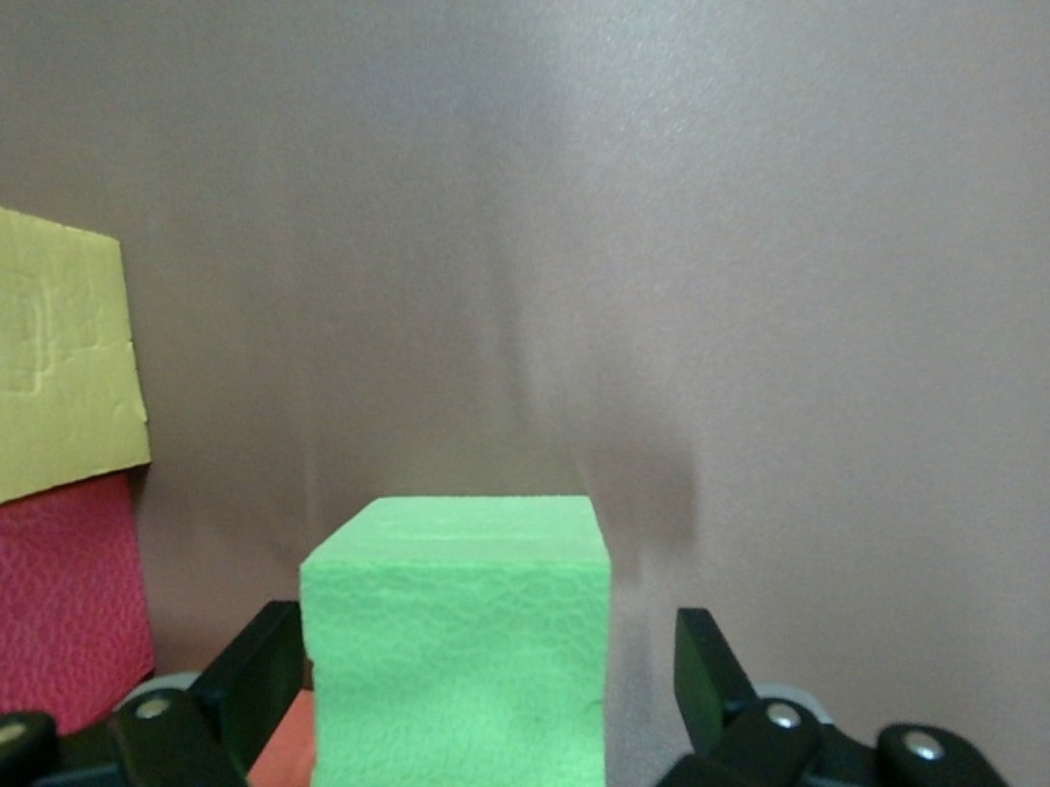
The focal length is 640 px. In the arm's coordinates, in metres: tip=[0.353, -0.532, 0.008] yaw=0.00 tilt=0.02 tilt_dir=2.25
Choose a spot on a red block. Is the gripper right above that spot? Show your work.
Red block: at (66, 597)
Going straight down, the gripper lands at: (490, 640)
Error right in the picture ≈ -0.102 m
Error up in the picture ≈ 0.017 m
Picture right, in the arm's axes = (cos(yaw), sin(yaw)) = (cos(0.00), sin(0.00)) = (1.000, 0.000)
Picture up, in the arm's axes = (-sin(yaw), cos(yaw)) = (0.000, 1.000)
Move = error right × picture right + error up × picture up = -0.102 × (1.000, 0.000) + 0.017 × (0.000, 1.000) = (-0.102, 0.017) m
New position = tip + move = (0.353, -0.532) + (-0.102, 0.017) = (0.251, -0.515) m
Length of the move = √((-0.102)² + 0.017²) = 0.103 m
Lined up (within 0.02 m)? 0.103 ≥ 0.02, so no
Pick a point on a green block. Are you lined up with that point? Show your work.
Green block: at (458, 638)
Going straight down, the gripper lands at: (490, 640)
Error right in the picture ≈ -0.001 m
Error up in the picture ≈ 0.023 m
Picture right, in the arm's axes = (cos(yaw), sin(yaw)) = (cos(0.00), sin(0.00)) = (1.000, 0.000)
Picture up, in the arm's axes = (-sin(yaw), cos(yaw)) = (0.000, 1.000)
Move = error right × picture right + error up × picture up = -0.001 × (1.000, 0.000) + 0.023 × (0.000, 1.000) = (-0.001, 0.023) m
New position = tip + move = (0.353, -0.532) + (-0.001, 0.023) = (0.352, -0.509) m
Length of the move = √((-0.001)² + 0.023²) = 0.023 m
Lined up (within 0.02 m)? 0.023 ≥ 0.02, so no
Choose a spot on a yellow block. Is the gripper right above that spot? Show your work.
Yellow block: at (59, 369)
Going straight down, the gripper lands at: (490, 640)
Error right in the picture ≈ -0.099 m
Error up in the picture ≈ 0.072 m
Picture right, in the arm's axes = (cos(yaw), sin(yaw)) = (cos(0.00), sin(0.00)) = (1.000, 0.000)
Picture up, in the arm's axes = (-sin(yaw), cos(yaw)) = (0.000, 1.000)
Move = error right × picture right + error up × picture up = -0.099 × (1.000, 0.000) + 0.072 × (0.000, 1.000) = (-0.099, 0.072) m
New position = tip + move = (0.353, -0.532) + (-0.099, 0.072) = (0.254, -0.460) m
Length of the move = √((-0.099)² + 0.072²) = 0.122 m
Lined up (within 0.02 m)? 0.122 ≥ 0.02, so no
